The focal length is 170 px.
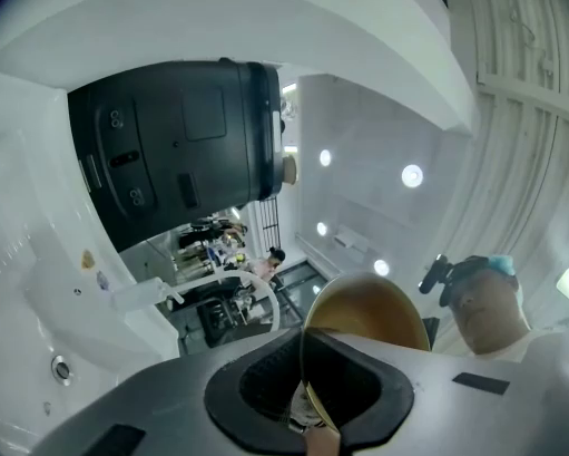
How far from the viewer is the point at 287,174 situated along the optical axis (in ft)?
2.01

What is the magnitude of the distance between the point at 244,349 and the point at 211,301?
1.69 m

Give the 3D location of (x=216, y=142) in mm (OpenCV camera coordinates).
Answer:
(-213, -269, 495)

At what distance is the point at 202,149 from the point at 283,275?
6.18m

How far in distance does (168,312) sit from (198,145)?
1.80 metres

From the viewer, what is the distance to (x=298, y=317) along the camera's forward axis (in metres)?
4.91

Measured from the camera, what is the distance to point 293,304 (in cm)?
528.7

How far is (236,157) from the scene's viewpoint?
549mm

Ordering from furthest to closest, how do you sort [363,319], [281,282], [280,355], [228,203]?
[281,282]
[228,203]
[363,319]
[280,355]

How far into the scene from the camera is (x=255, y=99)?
1.618 feet

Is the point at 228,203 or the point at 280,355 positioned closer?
the point at 280,355

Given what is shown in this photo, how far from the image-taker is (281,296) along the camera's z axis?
563.1 centimetres

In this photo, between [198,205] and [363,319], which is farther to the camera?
[198,205]

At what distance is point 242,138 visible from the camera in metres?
0.53

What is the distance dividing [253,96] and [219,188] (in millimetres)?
326

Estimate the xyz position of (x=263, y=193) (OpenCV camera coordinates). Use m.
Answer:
(-0.084, -0.137, 0.668)

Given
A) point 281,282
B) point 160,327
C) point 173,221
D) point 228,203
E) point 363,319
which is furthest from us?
point 281,282

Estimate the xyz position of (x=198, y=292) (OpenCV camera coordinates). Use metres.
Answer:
(-0.973, 0.703, 1.722)

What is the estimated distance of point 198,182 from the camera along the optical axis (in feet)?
1.71

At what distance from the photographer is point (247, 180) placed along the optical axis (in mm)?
608

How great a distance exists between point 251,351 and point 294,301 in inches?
230.67

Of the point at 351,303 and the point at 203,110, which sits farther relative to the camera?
the point at 203,110

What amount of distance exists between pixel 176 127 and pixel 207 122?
0.301 feet
